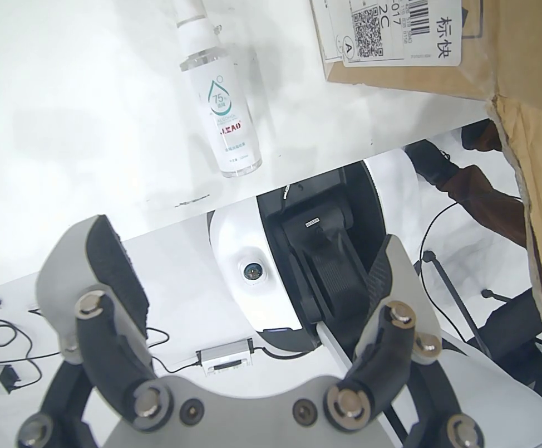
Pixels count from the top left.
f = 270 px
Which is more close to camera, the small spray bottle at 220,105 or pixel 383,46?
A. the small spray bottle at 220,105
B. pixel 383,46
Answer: B. pixel 383,46
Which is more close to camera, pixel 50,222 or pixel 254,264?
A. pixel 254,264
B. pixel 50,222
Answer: B. pixel 50,222
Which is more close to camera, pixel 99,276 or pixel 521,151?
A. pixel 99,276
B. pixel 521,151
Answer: A. pixel 99,276
